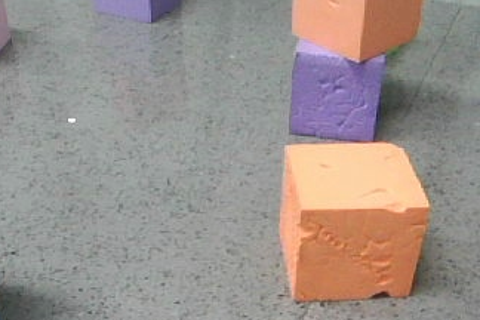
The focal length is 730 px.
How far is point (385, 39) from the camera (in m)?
0.467
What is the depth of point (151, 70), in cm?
58.5
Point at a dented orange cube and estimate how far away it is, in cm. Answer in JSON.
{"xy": [354, 202], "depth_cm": 34.7}
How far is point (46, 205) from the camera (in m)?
0.442
